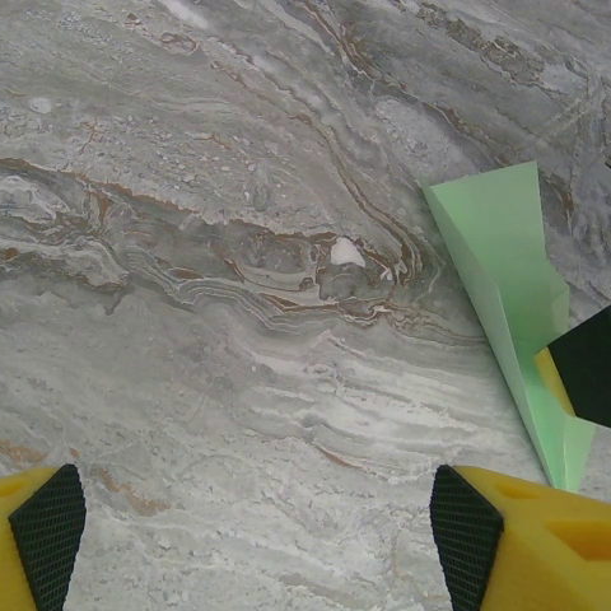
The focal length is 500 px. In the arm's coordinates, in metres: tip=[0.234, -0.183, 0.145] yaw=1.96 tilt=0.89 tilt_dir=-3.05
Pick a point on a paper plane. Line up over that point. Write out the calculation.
Paper plane: pixel (499, 280)
Where the gripper would land: (152, 502)
Gap right in the image ≈ 0.199 m
Gap up in the image ≈ 0.127 m
Image right, in the arm's axes = (cos(yaw), sin(yaw)) = (cos(1.96), sin(1.96)) = (-0.379, 0.925)
Image up, in the arm's axes = (-sin(yaw), cos(yaw)) = (-0.925, -0.379)
Move = gap right · image right + gap up · image up = 0.199 · (-0.379, 0.925) + 0.127 · (-0.925, -0.379) = (-0.193, 0.136) m
Target = tip + move = (0.234, -0.183) + (-0.193, 0.136) = (0.041, -0.047) m
Distance to move = √((-0.193)² + 0.136²) = 0.236 m
Lined up to begin with (within 0.02 m)? 0.236 ≥ 0.02, so no
